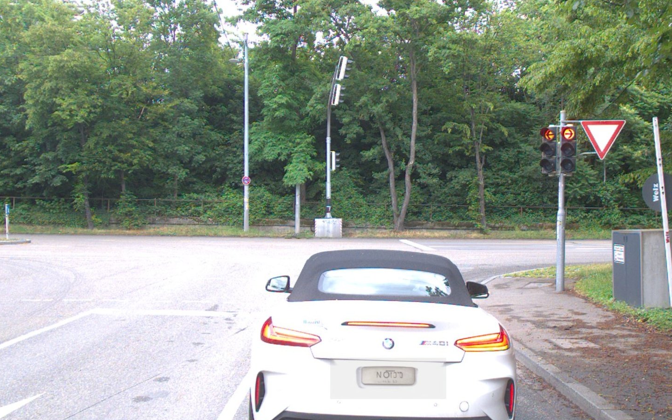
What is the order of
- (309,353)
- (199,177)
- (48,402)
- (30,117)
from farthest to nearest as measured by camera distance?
(199,177) > (30,117) > (48,402) > (309,353)

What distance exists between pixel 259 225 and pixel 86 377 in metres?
33.5

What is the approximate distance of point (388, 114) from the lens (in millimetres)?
40162

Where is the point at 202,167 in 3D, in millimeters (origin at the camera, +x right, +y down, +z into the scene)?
(-7670, -2341, 43723)

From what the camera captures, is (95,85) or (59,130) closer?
(59,130)

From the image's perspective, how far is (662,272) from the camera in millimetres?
11821

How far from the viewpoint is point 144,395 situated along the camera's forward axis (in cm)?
667

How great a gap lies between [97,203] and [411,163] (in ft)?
57.4

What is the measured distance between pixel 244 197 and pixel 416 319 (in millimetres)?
38233

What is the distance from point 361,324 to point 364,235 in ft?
115

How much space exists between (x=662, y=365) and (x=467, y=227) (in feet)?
109

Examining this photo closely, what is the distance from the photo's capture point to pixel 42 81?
37.4m

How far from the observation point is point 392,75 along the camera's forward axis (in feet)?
134

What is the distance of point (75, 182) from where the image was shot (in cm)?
4112

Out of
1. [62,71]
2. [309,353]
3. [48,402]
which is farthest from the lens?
[62,71]

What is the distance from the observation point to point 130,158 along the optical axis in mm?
39033

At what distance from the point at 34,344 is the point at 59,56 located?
111 ft

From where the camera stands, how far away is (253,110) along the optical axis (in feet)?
148

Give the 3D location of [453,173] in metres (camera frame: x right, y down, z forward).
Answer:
(6.47, -1.90, 40.93)

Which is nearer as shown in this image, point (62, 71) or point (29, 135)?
point (62, 71)

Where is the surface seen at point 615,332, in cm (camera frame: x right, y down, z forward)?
(377, 158, 995)

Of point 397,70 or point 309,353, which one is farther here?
point 397,70

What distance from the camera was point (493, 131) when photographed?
1660 inches
